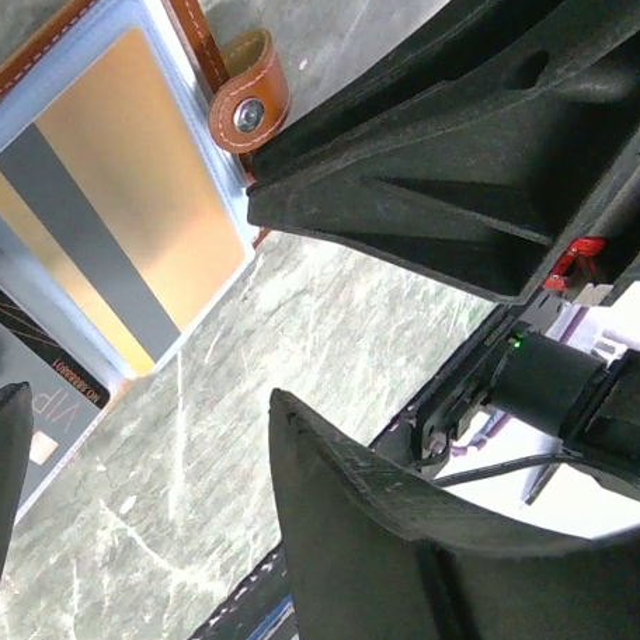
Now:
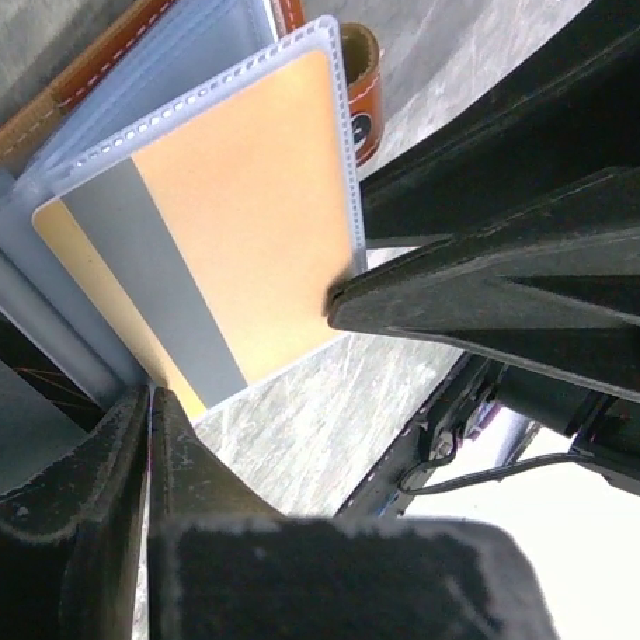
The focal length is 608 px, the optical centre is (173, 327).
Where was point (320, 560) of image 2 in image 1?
on the gripper
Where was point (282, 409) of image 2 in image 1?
[241, 379]
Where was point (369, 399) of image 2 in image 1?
[342, 385]
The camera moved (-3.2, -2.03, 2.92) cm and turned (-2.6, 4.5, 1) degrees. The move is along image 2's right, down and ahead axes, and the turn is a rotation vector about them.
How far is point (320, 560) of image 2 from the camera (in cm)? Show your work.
Same point in image 1: it moves with the camera, so can't triangulate
Depth: about 3.2 cm
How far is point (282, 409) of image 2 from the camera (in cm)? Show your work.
Same point in image 1: (241, 379)
Lens distortion: small
With the camera's turn undone = (241, 379) rotated by (2.6, -4.5, -1) degrees = (193, 350)
Shift in x = 193 - 282 = -89 px
Pixels from centre = 193 - 173 = 20 px
Depth = (focal length * move right - pixels from centre * move ahead) / shift = (608 * (-3.2) - 20 * 2.92) / (-89) = (-1945.6 - 58.4) / (-89) = -2004 / (-89) = 22.5 cm
